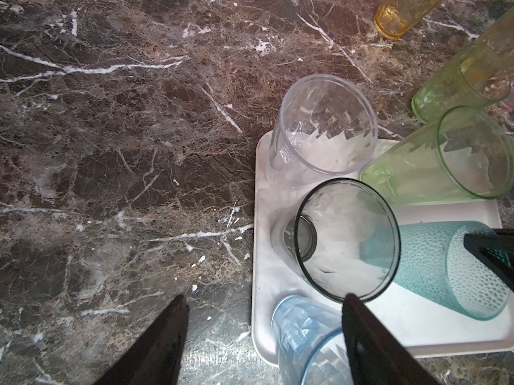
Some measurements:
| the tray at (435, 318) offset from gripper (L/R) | right by 0.23 meters |
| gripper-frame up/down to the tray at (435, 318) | down by 0.21 meters |
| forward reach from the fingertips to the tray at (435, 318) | 0.13 meters |
